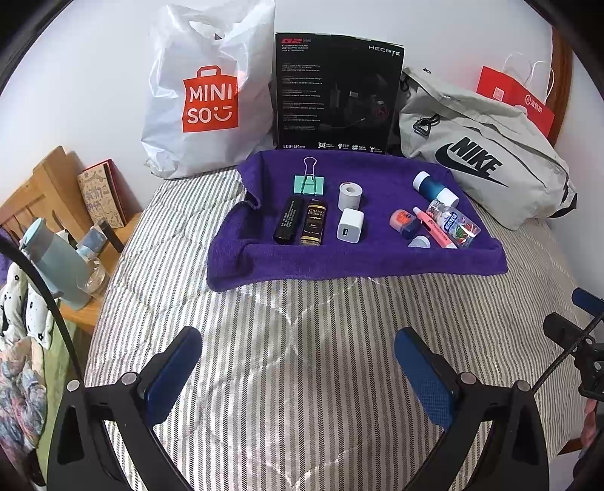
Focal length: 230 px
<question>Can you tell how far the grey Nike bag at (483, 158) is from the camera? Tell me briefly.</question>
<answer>266 mm, roughly.</answer>
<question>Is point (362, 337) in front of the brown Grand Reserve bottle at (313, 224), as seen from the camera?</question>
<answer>Yes</answer>
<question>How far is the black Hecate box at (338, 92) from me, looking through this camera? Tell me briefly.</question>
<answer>Looks like 304 mm.</answer>
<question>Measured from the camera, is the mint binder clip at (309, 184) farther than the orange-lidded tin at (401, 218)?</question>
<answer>Yes</answer>
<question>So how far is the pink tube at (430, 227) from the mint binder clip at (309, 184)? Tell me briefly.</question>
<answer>Around 177 mm, point to point.</answer>
